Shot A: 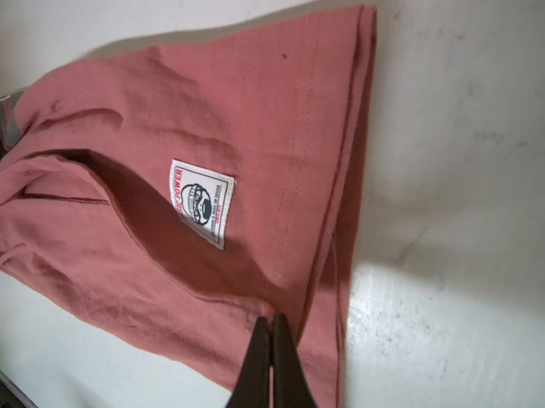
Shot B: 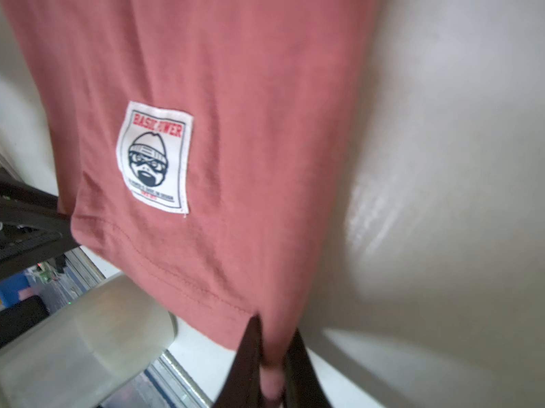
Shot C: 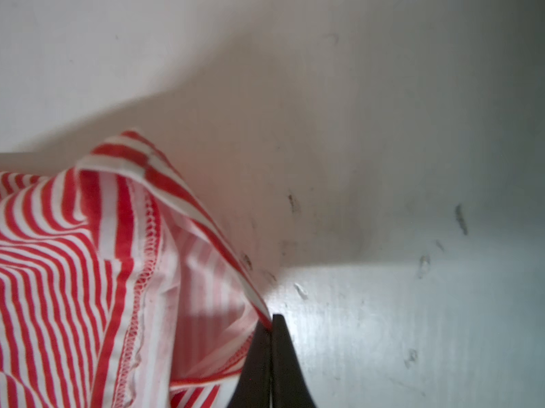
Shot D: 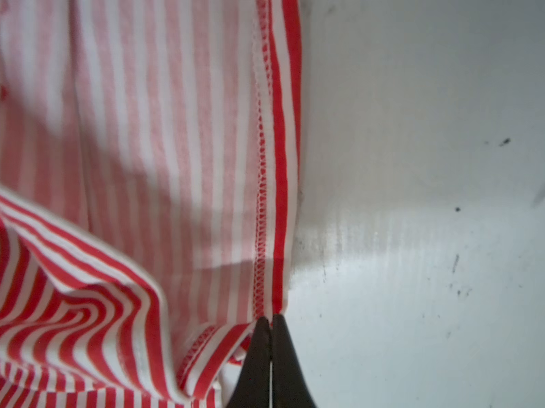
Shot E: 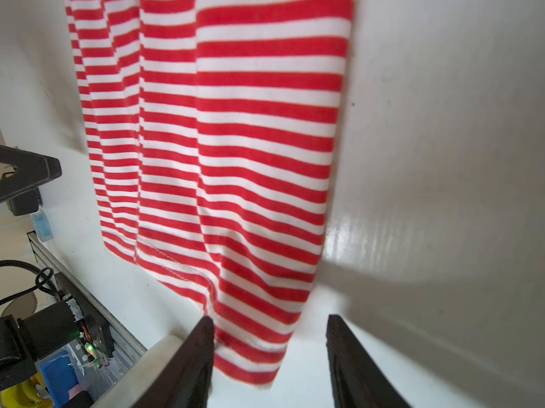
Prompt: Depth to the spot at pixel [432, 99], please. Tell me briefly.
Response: Around 6.5 cm.

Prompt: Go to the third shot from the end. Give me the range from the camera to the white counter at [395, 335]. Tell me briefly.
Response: Roughly 10.9 cm.

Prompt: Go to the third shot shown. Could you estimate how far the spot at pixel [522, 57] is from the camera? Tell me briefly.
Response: Approximately 7.9 cm.

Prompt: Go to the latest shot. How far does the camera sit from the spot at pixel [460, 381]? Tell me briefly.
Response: Depth: 8.3 cm.

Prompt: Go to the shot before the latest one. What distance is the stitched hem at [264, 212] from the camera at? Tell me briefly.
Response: Approximately 9.3 cm.

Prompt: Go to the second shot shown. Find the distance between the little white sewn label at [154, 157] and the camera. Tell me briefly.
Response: 9.1 cm from the camera.

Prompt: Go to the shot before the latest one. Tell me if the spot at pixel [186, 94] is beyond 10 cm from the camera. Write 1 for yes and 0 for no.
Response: 0

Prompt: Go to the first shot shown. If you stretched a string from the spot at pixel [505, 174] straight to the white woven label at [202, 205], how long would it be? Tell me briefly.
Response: roughly 13.9 cm

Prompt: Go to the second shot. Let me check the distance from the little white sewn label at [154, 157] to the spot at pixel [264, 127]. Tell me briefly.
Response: Roughly 5.3 cm.

